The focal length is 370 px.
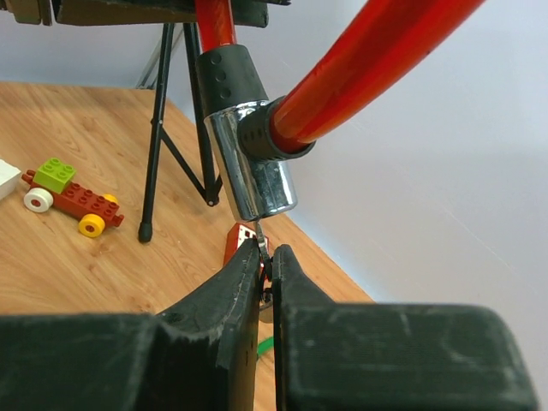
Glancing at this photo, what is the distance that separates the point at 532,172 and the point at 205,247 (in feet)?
1.886

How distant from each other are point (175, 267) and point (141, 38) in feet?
1.747

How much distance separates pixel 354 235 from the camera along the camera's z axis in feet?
2.549

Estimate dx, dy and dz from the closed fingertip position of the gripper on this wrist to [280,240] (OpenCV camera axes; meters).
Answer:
(0.015, 0.050, 0.568)

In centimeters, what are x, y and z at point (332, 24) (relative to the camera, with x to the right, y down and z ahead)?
(11.3, -35.0, 70.2)

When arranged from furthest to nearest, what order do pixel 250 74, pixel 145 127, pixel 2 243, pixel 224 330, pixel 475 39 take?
1. pixel 145 127
2. pixel 475 39
3. pixel 2 243
4. pixel 250 74
5. pixel 224 330

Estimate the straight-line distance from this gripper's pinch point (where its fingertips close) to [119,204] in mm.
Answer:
431

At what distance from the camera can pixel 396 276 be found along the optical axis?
2.492ft

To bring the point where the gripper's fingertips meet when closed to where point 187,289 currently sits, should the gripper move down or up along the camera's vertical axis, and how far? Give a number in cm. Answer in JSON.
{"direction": "down", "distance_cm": 9.3}

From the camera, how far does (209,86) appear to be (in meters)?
0.120

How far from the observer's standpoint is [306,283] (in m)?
0.097

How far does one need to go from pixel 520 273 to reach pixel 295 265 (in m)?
0.723

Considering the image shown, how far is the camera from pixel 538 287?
661mm

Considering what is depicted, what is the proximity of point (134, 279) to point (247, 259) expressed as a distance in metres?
0.372

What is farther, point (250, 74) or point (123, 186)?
point (123, 186)

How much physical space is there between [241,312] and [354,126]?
696 mm

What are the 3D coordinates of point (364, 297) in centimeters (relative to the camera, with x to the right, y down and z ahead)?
(18.8, 19.1, 75.9)

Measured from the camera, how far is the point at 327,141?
29.84 inches

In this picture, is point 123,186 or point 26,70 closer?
point 123,186

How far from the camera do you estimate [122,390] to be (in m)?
0.031

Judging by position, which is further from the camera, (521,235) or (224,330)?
(521,235)

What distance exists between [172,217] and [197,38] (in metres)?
0.259

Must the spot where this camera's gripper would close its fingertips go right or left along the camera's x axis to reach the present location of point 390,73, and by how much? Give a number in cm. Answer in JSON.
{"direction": "right", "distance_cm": 2.3}

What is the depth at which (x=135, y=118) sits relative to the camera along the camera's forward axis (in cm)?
71.0

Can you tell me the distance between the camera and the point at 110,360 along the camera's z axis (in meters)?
0.032

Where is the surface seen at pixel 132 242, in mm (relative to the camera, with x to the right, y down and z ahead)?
(-186, 49, 487)

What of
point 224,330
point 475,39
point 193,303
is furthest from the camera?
point 475,39
